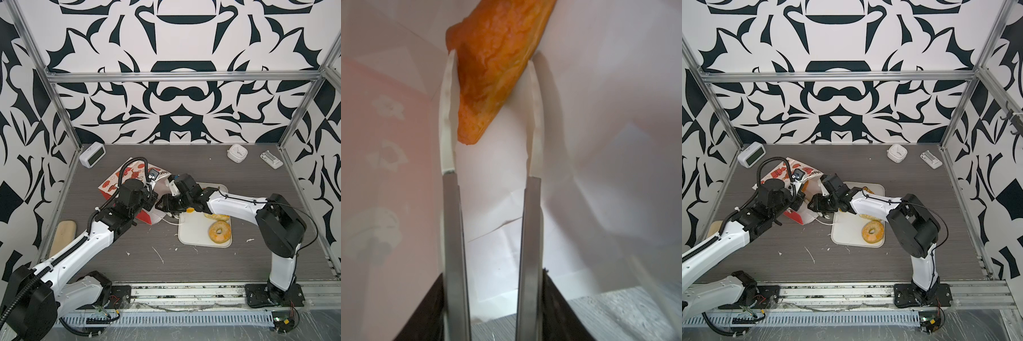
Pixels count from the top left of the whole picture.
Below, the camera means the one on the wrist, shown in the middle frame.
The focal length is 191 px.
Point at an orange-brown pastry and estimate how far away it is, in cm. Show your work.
Pixel: (496, 44)
Edges: (446, 36), (519, 77)
Size in the image = √((519 − 446)² + (77 − 36)²) = 84 px
True size ≈ 6.2 cm
Distance from the camera = focal length × true size / size in the image = 191 × 6.2 / 84 = 14.1 cm
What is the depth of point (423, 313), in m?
0.07
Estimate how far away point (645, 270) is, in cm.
12.0
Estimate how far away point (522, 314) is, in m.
0.07
